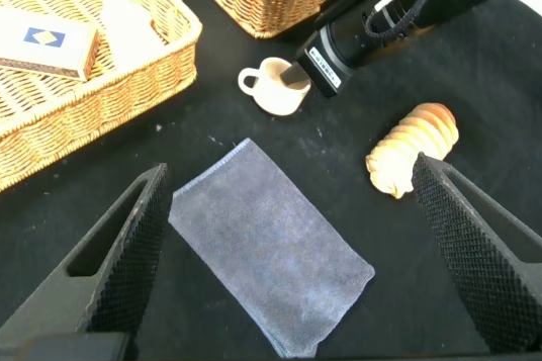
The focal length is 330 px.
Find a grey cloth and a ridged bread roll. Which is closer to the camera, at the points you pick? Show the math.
Grey cloth: pixel (255, 229), depth ≈ 29.6 cm
Ridged bread roll: pixel (426, 131), depth ≈ 36.6 cm
Comparison: 29.6 < 36.6
Answer: grey cloth
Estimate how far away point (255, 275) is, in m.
0.275
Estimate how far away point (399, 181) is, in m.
0.340
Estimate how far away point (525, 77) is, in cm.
51.0
